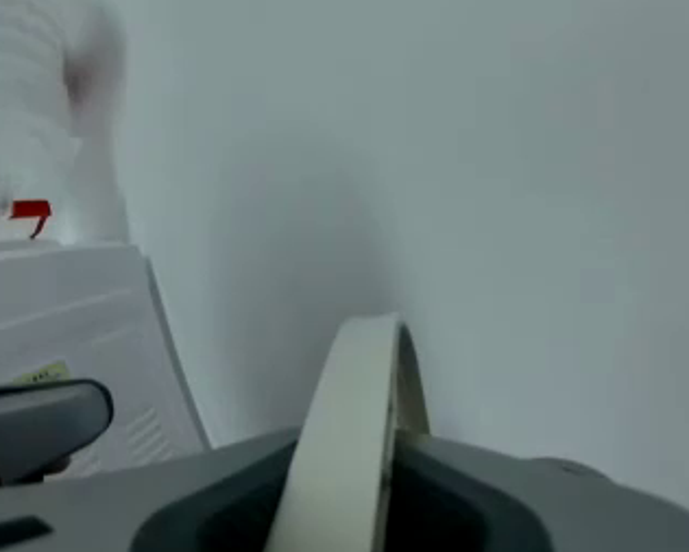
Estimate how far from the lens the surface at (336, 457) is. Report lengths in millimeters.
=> 78 millimeters
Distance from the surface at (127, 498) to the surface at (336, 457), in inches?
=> 1.9 inches
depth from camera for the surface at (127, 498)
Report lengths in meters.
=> 0.048 meters
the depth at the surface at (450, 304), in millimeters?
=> 289 millimeters
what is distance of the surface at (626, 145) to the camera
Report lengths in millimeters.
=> 227 millimeters
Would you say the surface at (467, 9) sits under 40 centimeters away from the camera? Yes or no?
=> Yes
